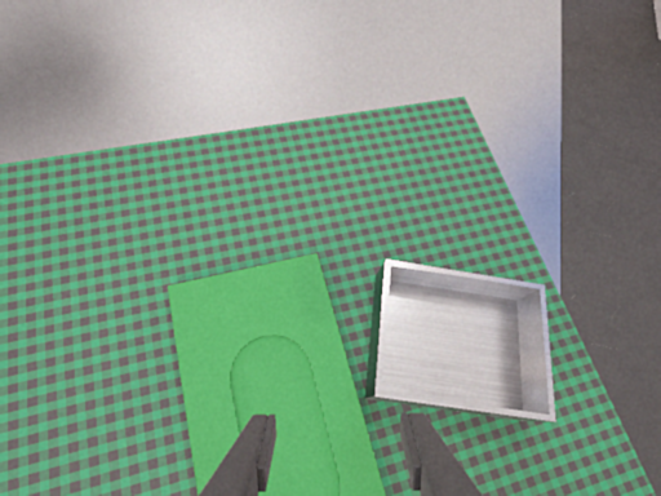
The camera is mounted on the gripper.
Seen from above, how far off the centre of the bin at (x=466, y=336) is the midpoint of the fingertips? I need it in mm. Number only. 96
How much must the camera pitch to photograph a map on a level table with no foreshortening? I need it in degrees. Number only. 23
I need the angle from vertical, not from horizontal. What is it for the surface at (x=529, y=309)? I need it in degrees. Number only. 0
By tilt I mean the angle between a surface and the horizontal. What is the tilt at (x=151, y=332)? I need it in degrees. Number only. 0
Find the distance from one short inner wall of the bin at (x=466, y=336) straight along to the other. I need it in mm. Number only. 94
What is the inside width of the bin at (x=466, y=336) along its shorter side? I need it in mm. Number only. 72
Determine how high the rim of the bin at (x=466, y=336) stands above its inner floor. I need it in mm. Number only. 27
